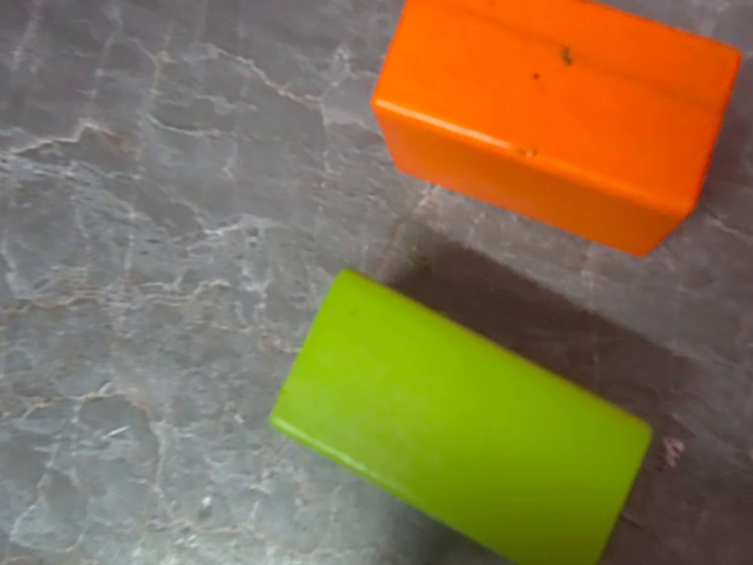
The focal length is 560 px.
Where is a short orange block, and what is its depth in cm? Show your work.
Pixel: (546, 102)
Endpoints: (387, 55), (710, 159)
Span in pixels = √((710 - 387)² + (159 - 55)²) = 339 px
Actual span ≈ 5.9 cm
Distance = focal length × actual span / span in pixels = 560 × 5.9 / 339 = 9.7 cm
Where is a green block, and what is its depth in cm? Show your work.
Pixel: (429, 409)
Endpoints: (302, 348), (619, 512)
Span in pixels = √((619 - 302)² + (512 - 348)²) = 357 px
Actual span ≈ 6.1 cm
Distance = focal length × actual span / span in pixels = 560 × 6.1 / 357 = 9.6 cm
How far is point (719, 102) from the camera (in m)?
0.097
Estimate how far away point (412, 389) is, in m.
0.099
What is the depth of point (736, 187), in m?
0.125
